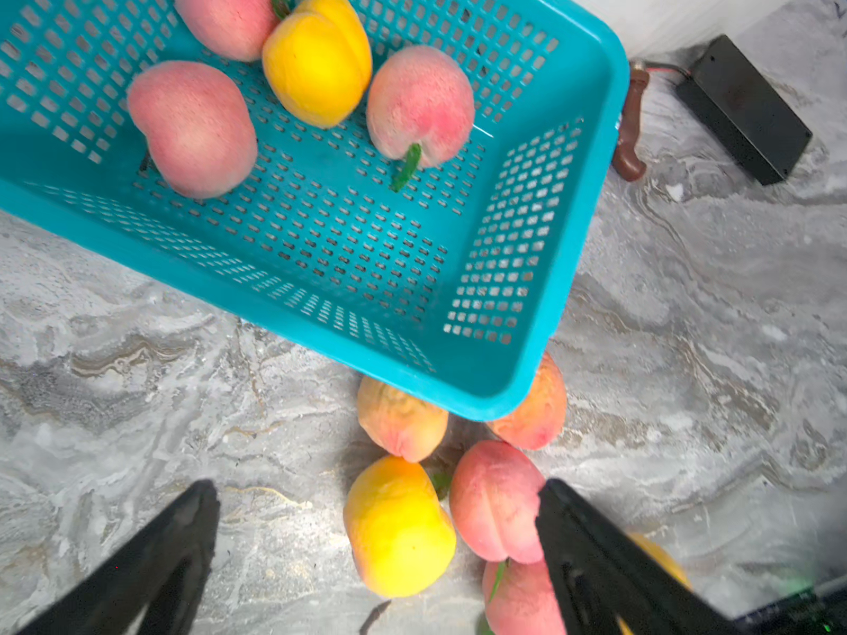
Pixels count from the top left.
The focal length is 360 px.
Is the closest approach of the TCP's axis to the teal perforated plastic basket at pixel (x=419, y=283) within 3.6 cm?
Answer:
No
How far away along the pointing direction is the teal perforated plastic basket from the gripper fingertips? Round it. Tell me briefly.
Answer:
Looks like 22 cm.
